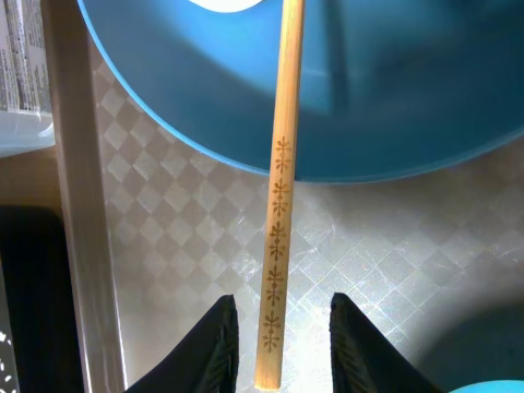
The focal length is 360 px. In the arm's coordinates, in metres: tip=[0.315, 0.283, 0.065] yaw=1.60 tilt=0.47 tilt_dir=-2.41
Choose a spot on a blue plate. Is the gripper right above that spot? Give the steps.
Blue plate: at (436, 75)
Going straight down, the gripper lands at: (281, 317)
Offset right in the picture ≈ 0.043 m
Offset up in the picture ≈ 0.078 m
Picture right, in the arm's axes = (cos(yaw), sin(yaw)) = (cos(1.60), sin(1.60)) = (-0.029, 1.000)
Picture up, in the arm's axes = (-sin(yaw), cos(yaw)) = (-1.000, -0.029)
Move = offset right · picture right + offset up · picture up = 0.043 · (-0.029, 1.000) + 0.078 · (-1.000, -0.029) = (-0.079, 0.041) m
Goal = tip + move = (0.315, 0.283) + (-0.079, 0.041) = (0.236, 0.324) m
Length of the move = √((-0.079)² + 0.041²) = 0.089 m
Lined up (within 0.02 m)? 0.089 ≥ 0.02, so no
